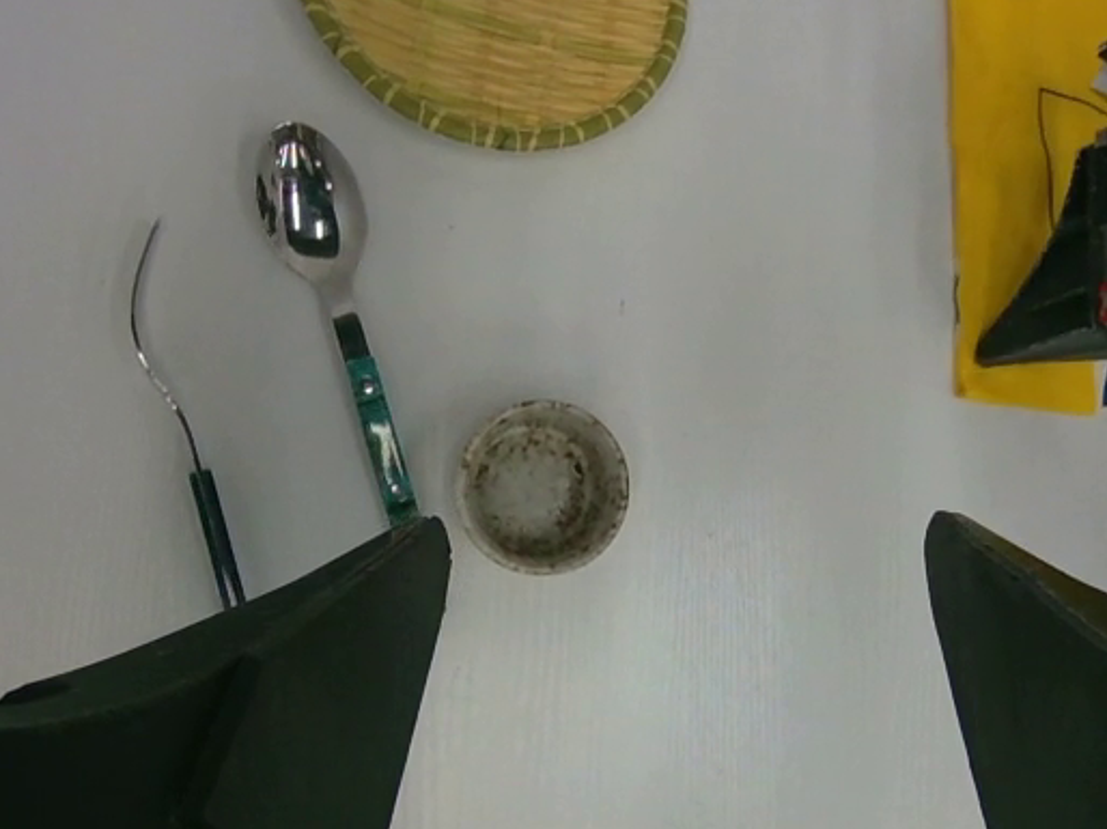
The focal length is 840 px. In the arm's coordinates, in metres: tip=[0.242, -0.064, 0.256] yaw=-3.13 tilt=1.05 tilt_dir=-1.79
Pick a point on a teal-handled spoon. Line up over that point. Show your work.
Teal-handled spoon: at (311, 207)
Going straight down, the gripper lands at: (498, 536)
Offset right in the picture ≈ -0.082 m
Offset up in the picture ≈ 0.129 m
Picture right, in the arm's axes = (cos(yaw), sin(yaw)) = (cos(-3.13), sin(-3.13)) = (-1.000, -0.012)
Picture up, in the arm's axes = (-sin(yaw), cos(yaw)) = (0.012, -1.000)
Move = offset right * picture right + offset up * picture up = -0.082 * (-1.000, -0.012) + 0.129 * (0.012, -1.000) = (0.084, -0.128) m
Goal = tip + move = (0.242, -0.064) + (0.084, -0.128) = (0.326, -0.192) m
Length of the move = sqrt(0.084^2 + (-0.128)^2) = 0.153 m
Already lined up (within 0.02 m)? 0.153 >= 0.02, so no
